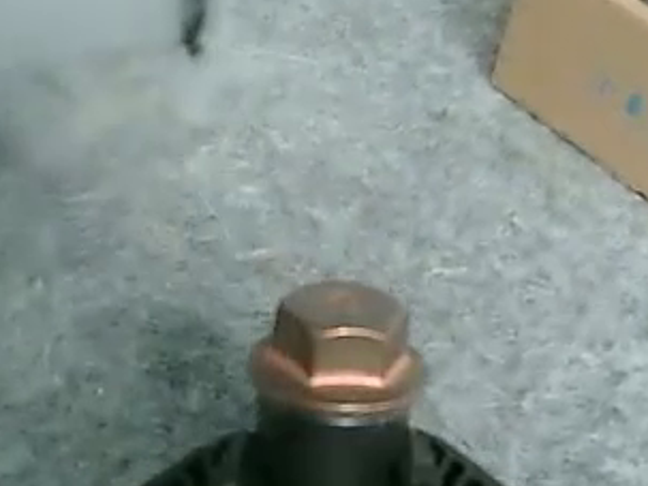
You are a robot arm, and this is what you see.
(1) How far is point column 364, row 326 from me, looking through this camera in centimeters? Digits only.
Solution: 11.6
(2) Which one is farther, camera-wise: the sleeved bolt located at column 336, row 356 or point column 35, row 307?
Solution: point column 35, row 307
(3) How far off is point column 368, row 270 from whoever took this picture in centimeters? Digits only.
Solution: 24.1
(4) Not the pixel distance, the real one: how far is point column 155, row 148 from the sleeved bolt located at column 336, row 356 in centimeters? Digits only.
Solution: 15.9
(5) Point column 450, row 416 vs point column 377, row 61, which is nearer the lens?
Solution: point column 450, row 416
